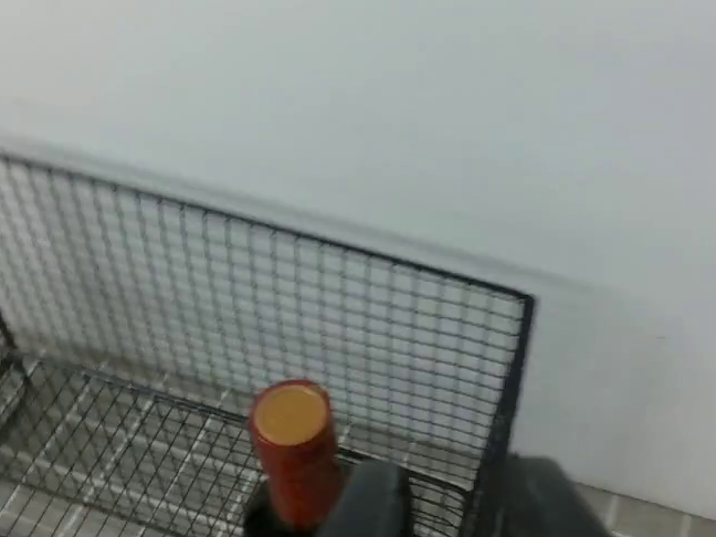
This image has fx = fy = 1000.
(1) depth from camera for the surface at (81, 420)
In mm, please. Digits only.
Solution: 742
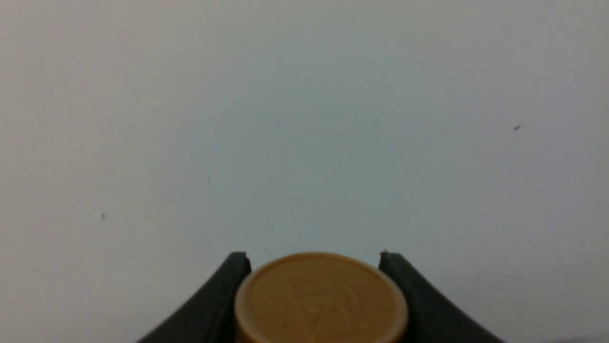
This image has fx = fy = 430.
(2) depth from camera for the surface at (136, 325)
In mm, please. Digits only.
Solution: 272
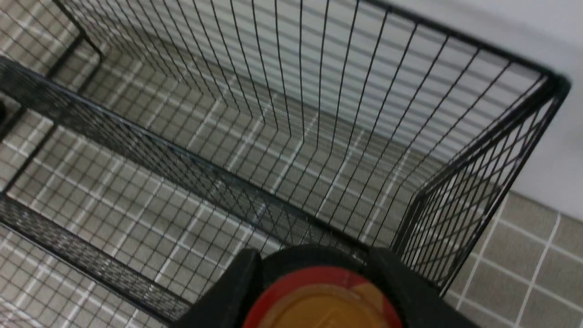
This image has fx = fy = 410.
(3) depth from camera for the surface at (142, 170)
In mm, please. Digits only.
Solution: 411
